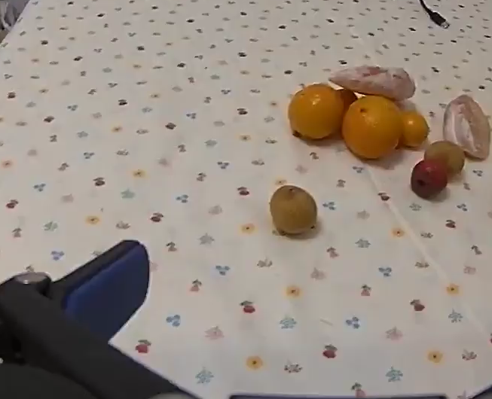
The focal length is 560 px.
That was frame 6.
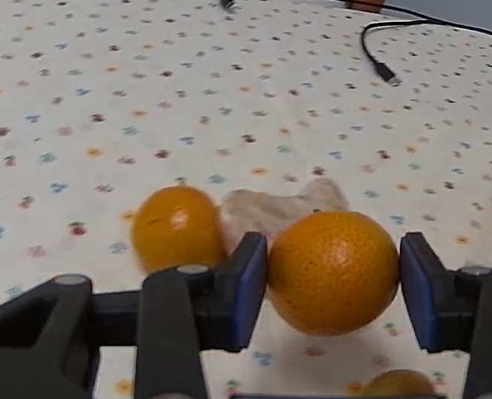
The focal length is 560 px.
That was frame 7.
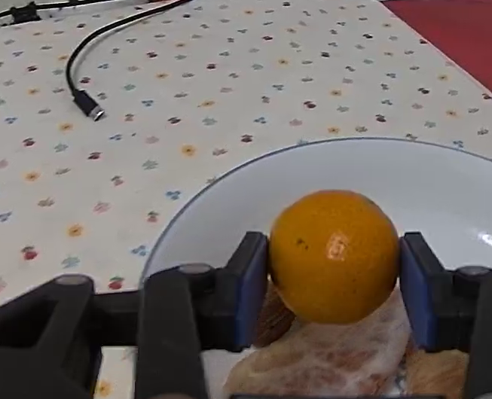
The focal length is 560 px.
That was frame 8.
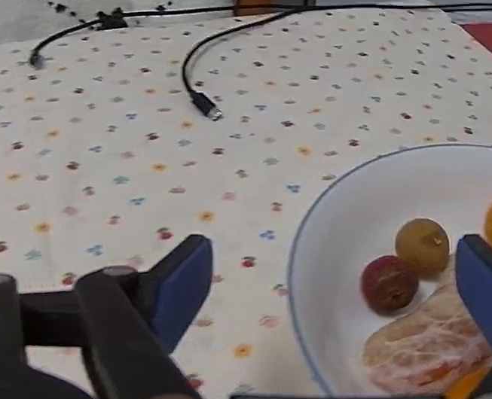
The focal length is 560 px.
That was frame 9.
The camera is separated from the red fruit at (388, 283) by 9.2in.
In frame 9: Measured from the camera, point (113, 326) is 3.4in away.
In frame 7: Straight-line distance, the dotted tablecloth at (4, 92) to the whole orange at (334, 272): 9.5in.
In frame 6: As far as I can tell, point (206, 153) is 14.5in from the camera.
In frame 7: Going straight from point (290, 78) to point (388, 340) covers 8.9in.
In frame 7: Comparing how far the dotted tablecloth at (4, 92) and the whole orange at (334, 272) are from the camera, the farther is the dotted tablecloth.
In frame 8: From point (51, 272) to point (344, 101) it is 8.5in.
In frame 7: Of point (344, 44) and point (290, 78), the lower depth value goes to point (290, 78).
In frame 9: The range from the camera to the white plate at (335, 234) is 10.0in.
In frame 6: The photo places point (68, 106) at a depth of 15.4in.
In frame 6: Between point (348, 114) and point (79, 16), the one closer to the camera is point (348, 114).
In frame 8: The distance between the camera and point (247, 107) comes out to 13.7in.
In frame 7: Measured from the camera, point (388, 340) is 9.2in away.
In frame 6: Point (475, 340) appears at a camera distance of 10.6in.
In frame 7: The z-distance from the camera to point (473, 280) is 4.2in.
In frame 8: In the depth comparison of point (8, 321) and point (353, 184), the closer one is point (8, 321).
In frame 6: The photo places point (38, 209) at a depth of 12.4in.
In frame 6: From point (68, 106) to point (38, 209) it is 4.2in.
